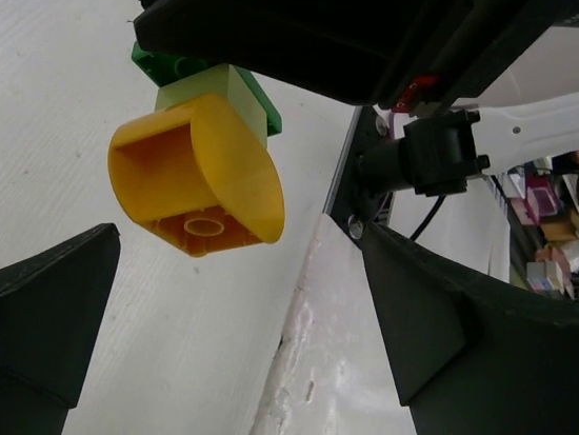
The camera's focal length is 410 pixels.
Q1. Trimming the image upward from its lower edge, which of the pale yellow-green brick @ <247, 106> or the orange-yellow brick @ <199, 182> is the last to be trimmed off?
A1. The pale yellow-green brick

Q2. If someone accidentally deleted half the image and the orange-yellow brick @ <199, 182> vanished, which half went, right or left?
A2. Left

